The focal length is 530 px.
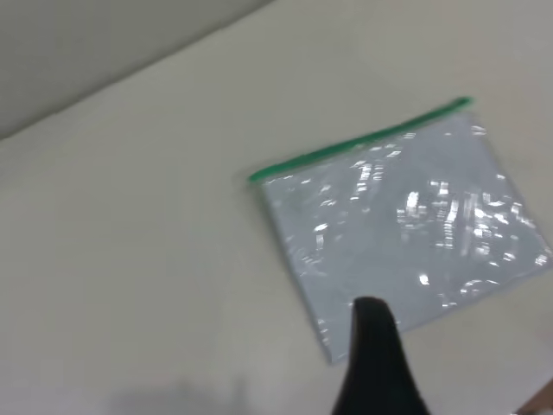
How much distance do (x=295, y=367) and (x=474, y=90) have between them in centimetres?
44.1

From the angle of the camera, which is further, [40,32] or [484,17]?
[484,17]

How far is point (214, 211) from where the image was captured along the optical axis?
624 mm

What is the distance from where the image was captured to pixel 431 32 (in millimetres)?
744

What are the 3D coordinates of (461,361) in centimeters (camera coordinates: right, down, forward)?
(20.6, 17.1, 61.4)

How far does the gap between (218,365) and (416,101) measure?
42.1 centimetres

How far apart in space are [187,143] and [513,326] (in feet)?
1.471

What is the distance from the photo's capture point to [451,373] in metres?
0.609

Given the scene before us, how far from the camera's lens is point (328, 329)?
600 millimetres

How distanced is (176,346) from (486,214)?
0.409 meters

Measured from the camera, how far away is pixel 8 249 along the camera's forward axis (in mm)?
577

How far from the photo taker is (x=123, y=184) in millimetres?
617

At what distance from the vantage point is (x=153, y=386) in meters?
0.559

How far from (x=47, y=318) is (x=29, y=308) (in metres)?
0.022

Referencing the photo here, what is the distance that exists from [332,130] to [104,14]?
295 millimetres

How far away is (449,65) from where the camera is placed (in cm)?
73.2

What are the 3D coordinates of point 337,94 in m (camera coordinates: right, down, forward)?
(0.072, -0.156, 0.693)

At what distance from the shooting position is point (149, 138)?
0.638 meters

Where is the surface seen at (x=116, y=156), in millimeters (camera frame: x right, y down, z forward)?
(-195, -68, 625)
